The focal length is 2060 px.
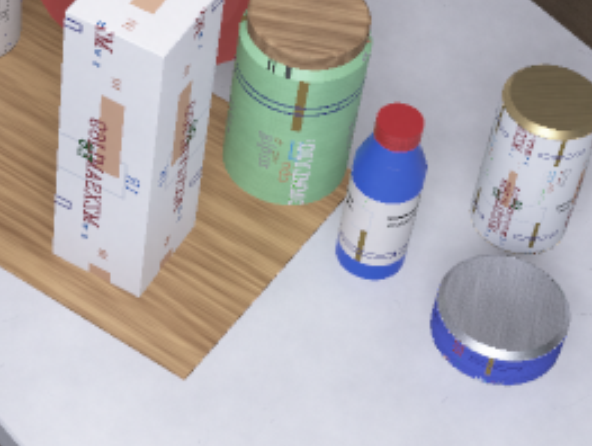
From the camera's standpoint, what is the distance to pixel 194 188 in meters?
1.334

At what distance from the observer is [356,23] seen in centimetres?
130.7

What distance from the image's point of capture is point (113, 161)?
1.246 meters

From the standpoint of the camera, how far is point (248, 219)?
1383 millimetres

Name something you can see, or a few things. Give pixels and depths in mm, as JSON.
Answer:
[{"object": "bottle", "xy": [383, 194], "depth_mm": 1301}, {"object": "can", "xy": [500, 320], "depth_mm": 1311}]

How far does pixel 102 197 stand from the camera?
4.184ft

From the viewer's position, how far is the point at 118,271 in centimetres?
132.0

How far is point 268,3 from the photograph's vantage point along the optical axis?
1.310 m

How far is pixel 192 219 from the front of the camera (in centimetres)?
136.1
